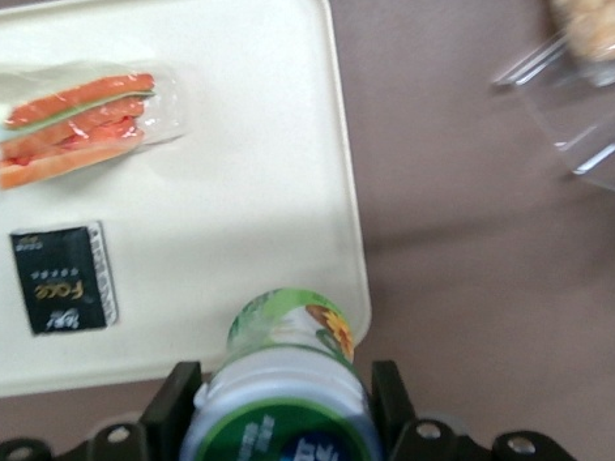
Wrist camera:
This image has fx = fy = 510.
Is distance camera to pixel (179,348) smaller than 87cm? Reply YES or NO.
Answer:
YES
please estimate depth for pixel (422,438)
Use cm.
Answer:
It's roughly 10.3cm from the lens.
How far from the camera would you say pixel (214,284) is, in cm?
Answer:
Somewhere near 36.7cm.
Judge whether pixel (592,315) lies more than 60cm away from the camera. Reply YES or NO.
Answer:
NO
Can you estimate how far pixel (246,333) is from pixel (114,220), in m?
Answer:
Approximately 0.229m.
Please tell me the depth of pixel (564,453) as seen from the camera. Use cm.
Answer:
Estimated at 9.8cm.
